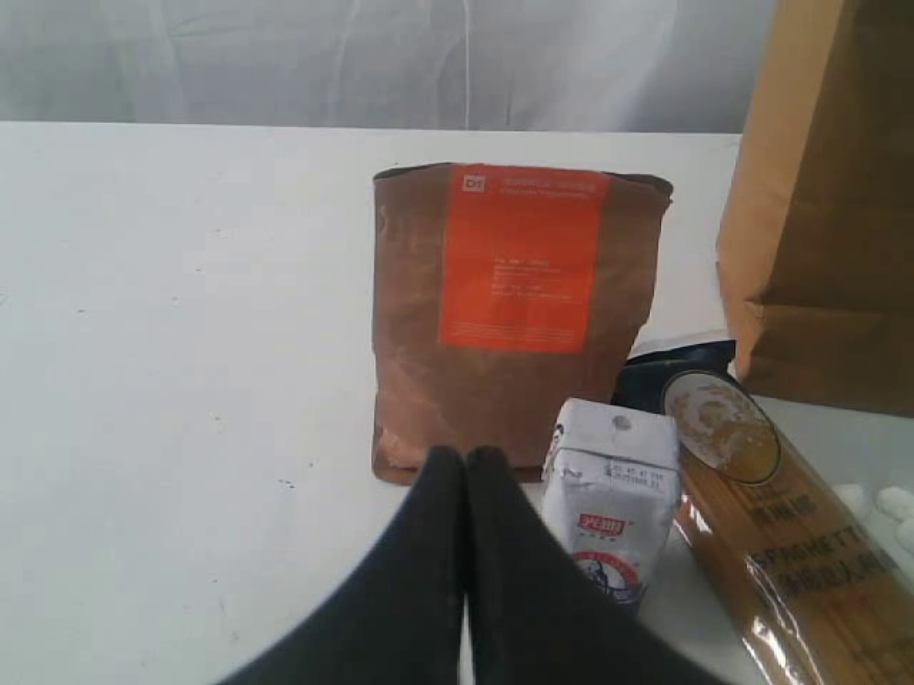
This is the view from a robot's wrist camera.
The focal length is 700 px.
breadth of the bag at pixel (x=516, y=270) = 119 mm
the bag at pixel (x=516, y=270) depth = 301 mm
